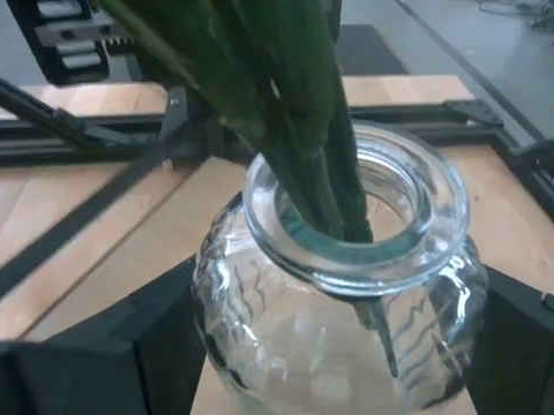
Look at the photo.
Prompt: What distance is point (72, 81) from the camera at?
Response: Roughly 24.2 cm.

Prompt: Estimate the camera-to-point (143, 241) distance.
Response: Around 18.1 cm.

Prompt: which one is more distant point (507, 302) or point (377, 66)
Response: Point (377, 66) lies farther out.

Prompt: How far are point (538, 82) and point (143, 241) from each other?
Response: Estimated: 298.4 cm.

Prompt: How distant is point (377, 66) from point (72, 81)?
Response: Around 243.5 cm.

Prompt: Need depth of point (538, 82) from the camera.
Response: Depth: 240.0 cm.

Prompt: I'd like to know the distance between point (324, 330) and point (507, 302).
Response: I get 3.7 cm.

